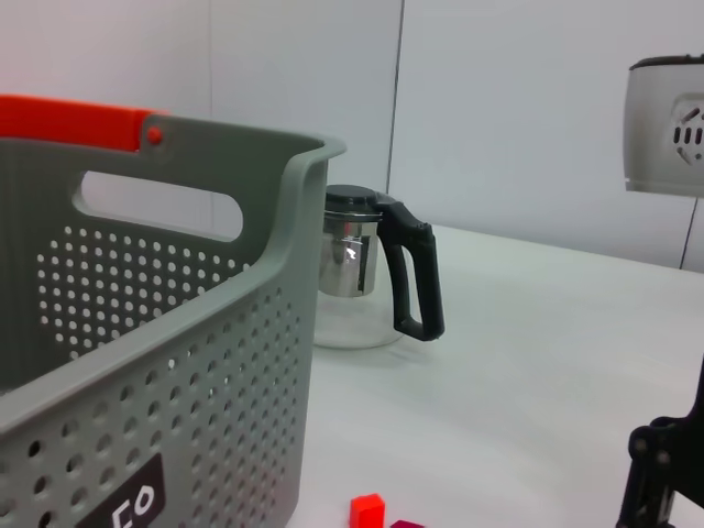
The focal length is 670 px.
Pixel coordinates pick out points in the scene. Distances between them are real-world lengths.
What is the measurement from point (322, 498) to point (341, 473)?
0.025 m

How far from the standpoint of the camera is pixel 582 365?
0.551 meters

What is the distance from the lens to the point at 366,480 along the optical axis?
15.33 inches

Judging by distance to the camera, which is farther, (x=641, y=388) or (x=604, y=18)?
(x=604, y=18)

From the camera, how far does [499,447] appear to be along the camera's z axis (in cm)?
43.1

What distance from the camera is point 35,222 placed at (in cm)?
40.3

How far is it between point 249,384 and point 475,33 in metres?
0.721

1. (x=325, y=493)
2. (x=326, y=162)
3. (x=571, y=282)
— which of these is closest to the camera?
(x=326, y=162)

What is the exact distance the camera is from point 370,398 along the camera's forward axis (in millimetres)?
478

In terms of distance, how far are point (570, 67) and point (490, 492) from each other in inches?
24.00

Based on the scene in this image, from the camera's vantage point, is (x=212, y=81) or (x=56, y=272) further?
(x=212, y=81)

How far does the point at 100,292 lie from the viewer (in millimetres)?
404

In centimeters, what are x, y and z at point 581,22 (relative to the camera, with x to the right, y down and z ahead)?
(28.2, -29.4, 80.7)

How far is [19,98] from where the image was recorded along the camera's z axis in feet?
1.267

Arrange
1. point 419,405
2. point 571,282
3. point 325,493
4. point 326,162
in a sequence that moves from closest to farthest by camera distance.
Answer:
point 326,162, point 325,493, point 419,405, point 571,282

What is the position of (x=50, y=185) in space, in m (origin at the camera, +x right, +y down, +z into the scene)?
(-0.172, -0.049, 0.394)

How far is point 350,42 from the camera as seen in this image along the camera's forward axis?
0.804 meters

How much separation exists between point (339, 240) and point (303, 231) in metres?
0.247

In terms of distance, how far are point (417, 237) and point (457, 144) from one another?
446 mm

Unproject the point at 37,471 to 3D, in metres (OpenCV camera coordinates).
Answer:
(-0.073, 0.048, 0.162)

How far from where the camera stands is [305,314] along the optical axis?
30.1 centimetres

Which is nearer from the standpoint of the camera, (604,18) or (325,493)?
(325,493)

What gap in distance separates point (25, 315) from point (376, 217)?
0.253m
